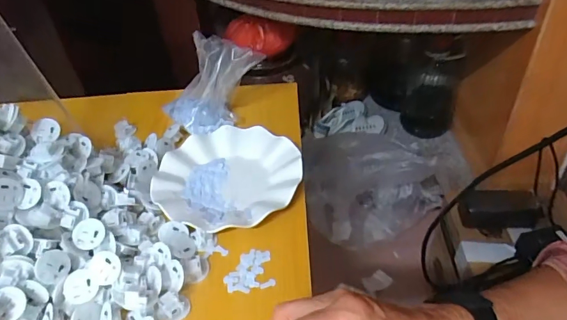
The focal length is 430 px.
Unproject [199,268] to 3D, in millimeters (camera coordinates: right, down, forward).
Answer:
(-88, 114, 449)

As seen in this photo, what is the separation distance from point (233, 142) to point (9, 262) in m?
0.301

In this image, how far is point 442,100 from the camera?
125.2cm

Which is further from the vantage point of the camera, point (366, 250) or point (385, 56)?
point (385, 56)

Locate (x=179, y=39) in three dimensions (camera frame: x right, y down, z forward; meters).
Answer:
(-0.295, -0.344, 1.214)

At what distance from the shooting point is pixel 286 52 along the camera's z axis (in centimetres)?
117.4

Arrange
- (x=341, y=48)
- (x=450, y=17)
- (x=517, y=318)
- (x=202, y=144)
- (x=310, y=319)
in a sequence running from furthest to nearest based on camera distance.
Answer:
(x=341, y=48), (x=450, y=17), (x=202, y=144), (x=517, y=318), (x=310, y=319)

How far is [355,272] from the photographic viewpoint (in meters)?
1.065

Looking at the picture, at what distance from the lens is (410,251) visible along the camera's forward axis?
1.082 meters

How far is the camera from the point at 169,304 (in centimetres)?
41.9

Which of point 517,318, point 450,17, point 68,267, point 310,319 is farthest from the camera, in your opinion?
point 450,17

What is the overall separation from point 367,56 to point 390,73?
0.099 meters

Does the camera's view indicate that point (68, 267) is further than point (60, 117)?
No

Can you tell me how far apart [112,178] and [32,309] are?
7.29 inches

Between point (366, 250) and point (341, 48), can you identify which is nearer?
point (366, 250)

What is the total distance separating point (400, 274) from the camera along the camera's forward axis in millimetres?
1048

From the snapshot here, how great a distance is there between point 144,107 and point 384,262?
0.708m

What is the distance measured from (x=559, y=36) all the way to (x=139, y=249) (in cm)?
86.5

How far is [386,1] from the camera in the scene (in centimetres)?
85.5

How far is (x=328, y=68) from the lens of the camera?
1316 millimetres

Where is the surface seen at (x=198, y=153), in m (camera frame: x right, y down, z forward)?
(-0.117, -0.008, 0.588)

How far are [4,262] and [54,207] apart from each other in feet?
0.249

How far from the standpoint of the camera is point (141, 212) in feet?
1.696
